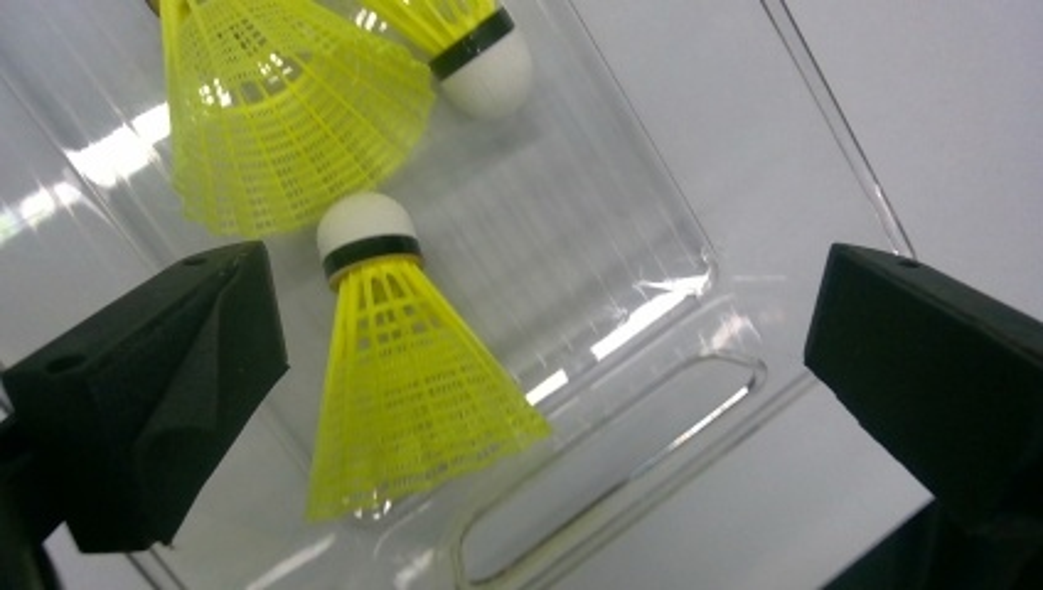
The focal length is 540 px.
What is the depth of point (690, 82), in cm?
18.4
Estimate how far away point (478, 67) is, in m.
0.14
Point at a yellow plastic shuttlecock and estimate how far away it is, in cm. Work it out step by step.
Location: (424, 414)
Edges: (318, 239), (435, 485)
Size in pixels = sqrt((435 - 318)^2 + (485 - 239)^2) = 272 px
Actual size: about 7.3 cm
Distance = focal length * actual size / size in pixels = 540 * 7.3 / 272 = 14.5 cm
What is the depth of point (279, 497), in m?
0.17
